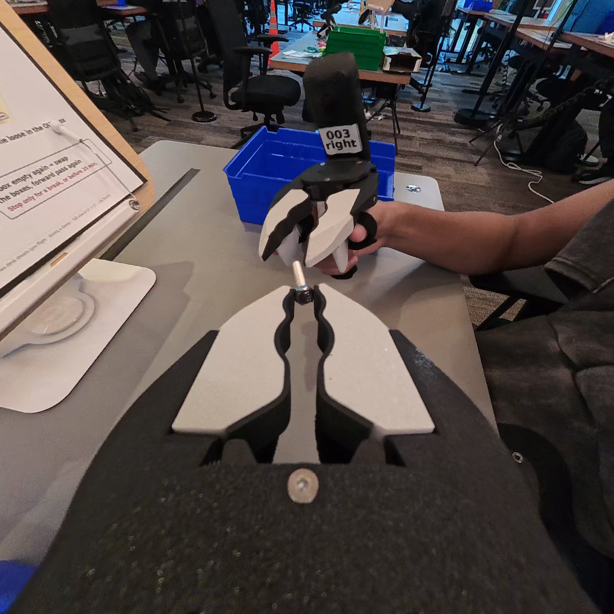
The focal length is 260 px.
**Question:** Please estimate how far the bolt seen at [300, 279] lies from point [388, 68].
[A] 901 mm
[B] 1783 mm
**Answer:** B

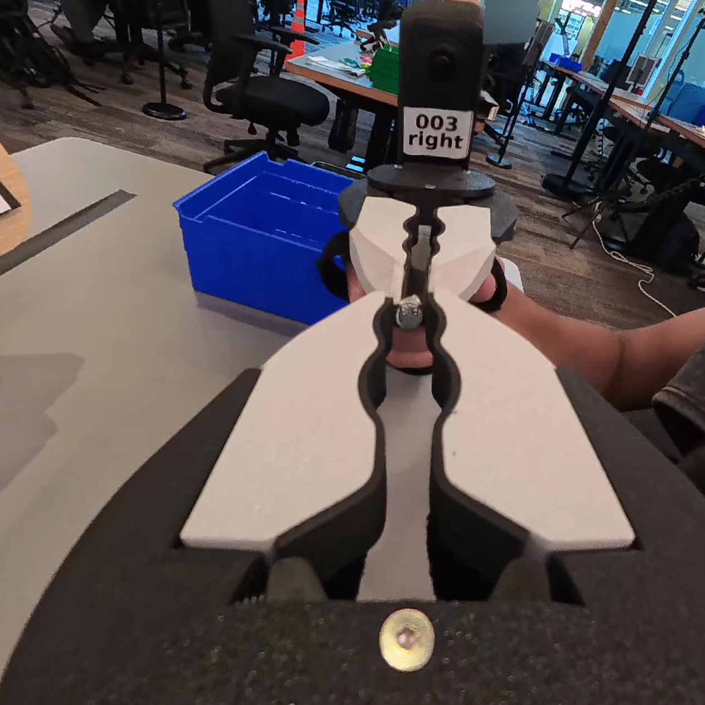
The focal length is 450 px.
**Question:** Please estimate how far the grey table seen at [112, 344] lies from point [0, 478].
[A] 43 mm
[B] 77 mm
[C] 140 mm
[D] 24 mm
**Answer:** C

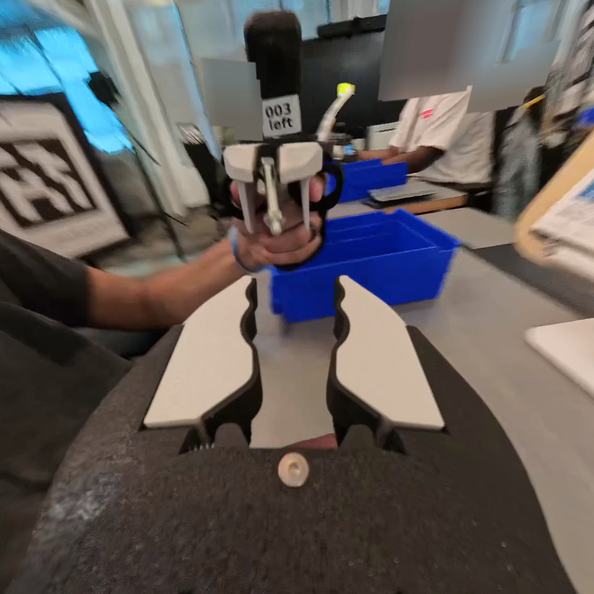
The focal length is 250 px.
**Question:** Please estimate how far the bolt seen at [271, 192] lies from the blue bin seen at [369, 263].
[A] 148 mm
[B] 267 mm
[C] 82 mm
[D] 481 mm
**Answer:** B

